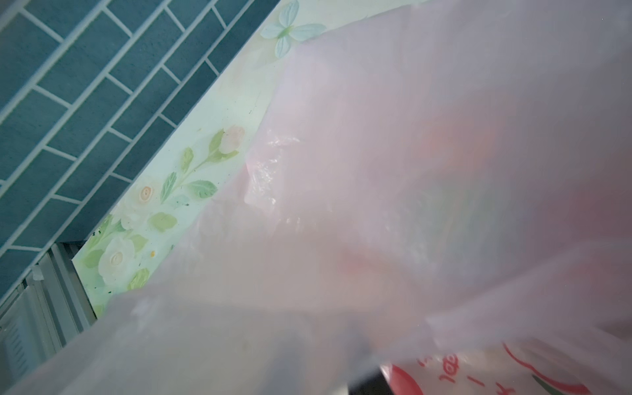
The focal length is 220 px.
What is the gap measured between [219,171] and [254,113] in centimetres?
9.7

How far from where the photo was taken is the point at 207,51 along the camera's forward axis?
0.398m

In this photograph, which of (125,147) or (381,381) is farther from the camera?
(125,147)

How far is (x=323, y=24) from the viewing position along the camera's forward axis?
351mm

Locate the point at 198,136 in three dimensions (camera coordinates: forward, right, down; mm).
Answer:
(352, -195, -102)

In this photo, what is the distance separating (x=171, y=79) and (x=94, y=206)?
9.75 inches

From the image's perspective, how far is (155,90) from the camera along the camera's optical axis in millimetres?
372

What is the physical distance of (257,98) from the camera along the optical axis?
342 millimetres

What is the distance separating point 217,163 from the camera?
32.5cm

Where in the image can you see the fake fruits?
(468, 143)

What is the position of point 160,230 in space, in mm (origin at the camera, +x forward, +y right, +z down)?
(317, -230, 34)

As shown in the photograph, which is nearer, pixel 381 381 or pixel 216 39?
pixel 381 381

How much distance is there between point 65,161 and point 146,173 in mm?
107

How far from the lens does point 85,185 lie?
0.366 metres

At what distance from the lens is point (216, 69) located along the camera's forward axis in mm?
423

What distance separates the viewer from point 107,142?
0.359 m

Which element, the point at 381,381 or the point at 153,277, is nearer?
the point at 381,381

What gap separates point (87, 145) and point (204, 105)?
183mm
